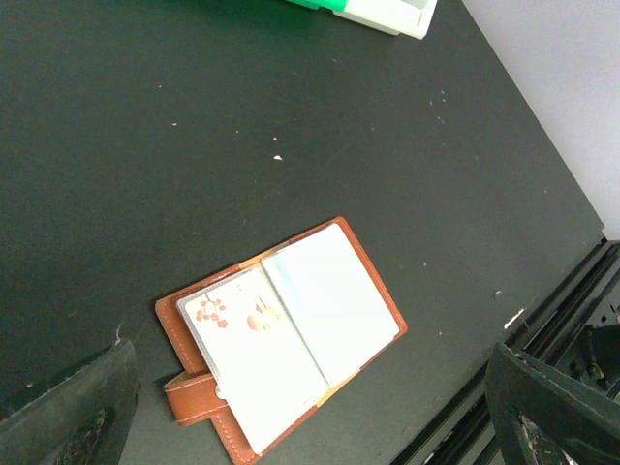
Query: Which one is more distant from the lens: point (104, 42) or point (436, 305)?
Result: point (436, 305)
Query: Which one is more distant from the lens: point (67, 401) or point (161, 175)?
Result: point (161, 175)
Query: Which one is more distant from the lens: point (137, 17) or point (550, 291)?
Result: point (550, 291)
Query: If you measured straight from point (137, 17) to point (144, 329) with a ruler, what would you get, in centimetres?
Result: 23
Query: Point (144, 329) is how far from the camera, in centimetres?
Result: 21
